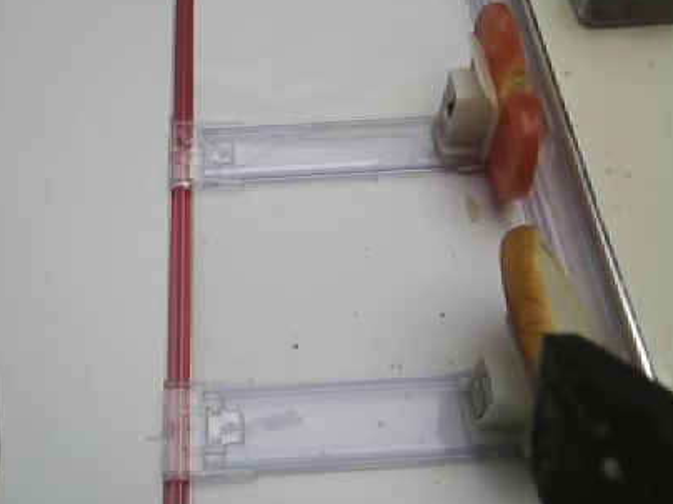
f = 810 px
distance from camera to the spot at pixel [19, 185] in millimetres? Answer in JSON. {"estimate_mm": 390}
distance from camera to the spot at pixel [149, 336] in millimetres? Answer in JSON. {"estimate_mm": 354}
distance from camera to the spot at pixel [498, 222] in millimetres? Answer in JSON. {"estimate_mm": 391}
